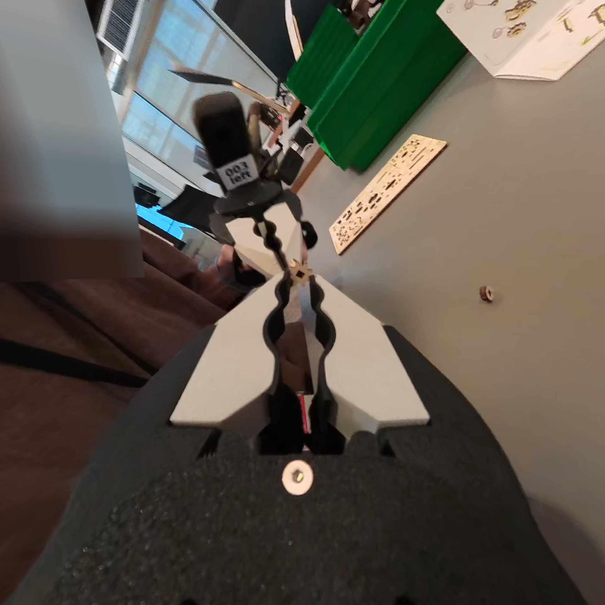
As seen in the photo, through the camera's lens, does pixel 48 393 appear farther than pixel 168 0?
No

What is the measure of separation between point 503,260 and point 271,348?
16.2cm

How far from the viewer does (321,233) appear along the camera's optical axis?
441 mm

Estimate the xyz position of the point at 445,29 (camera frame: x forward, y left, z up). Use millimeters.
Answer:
(320, -180, 344)

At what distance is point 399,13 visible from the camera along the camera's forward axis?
0.303m

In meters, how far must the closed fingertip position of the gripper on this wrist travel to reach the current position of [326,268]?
0.212

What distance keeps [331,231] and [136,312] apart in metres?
0.290

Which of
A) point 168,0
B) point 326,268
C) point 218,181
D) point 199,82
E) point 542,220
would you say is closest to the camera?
point 542,220

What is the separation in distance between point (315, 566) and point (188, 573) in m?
0.019

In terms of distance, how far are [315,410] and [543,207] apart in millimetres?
231

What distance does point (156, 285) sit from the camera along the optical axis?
335mm

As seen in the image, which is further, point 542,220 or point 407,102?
point 407,102

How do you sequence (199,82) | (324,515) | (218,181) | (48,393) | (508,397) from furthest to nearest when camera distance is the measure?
(199,82)
(218,181)
(48,393)
(508,397)
(324,515)

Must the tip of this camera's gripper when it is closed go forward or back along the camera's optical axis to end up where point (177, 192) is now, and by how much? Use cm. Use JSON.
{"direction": "forward", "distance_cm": 442.1}

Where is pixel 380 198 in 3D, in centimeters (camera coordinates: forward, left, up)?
(32.4, -10.0, 13.3)

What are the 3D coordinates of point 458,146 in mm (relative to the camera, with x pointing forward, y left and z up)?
(255, -157, 156)

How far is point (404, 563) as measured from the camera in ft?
0.130

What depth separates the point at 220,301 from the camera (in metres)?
0.402

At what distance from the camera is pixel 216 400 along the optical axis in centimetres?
6.8

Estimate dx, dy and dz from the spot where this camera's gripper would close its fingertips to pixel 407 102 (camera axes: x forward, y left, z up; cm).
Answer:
(21.3, -15.2, 27.2)

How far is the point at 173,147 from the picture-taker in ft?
14.501

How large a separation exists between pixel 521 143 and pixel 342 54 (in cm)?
114.2

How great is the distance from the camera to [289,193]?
26.0 centimetres

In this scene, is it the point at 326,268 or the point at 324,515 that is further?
the point at 326,268

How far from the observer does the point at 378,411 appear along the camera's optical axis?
66mm

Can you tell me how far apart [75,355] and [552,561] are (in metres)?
0.311

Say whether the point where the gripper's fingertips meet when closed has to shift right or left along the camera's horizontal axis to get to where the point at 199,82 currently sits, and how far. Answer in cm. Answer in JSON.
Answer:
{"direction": "left", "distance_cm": 40.8}
